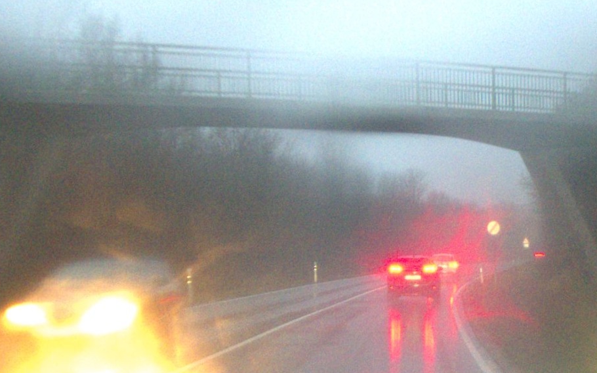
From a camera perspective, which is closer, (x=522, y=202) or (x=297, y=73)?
(x=297, y=73)

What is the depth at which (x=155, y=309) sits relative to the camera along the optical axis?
54.5 feet

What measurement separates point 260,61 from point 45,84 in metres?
5.59

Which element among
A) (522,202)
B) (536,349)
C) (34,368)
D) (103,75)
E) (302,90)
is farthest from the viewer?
(522,202)

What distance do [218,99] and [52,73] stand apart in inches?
164

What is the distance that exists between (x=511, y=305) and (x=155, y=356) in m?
32.1

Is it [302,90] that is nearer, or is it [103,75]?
[103,75]

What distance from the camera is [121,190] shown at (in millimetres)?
53434

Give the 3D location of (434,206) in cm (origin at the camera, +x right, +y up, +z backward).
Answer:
(608, -86, -4721)

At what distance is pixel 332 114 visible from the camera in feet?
97.0

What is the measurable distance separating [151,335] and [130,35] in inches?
494

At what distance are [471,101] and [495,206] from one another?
16.7 meters

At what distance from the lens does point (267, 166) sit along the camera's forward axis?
3021 inches

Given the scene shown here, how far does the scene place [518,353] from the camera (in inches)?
673

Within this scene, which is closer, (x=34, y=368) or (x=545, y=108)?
(x=34, y=368)

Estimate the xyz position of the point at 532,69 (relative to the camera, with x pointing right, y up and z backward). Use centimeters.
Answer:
(701, 338, -3154)

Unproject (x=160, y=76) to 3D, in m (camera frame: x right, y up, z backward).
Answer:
(-3.52, 2.69, -28.05)

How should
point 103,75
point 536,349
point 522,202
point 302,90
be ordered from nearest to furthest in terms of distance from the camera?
point 536,349 < point 103,75 < point 302,90 < point 522,202

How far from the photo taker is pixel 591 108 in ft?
105

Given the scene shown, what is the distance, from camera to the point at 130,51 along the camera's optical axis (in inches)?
1096

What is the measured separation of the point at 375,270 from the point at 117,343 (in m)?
18.4

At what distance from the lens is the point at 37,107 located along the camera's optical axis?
2728 centimetres

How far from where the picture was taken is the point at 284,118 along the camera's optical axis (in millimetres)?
29471
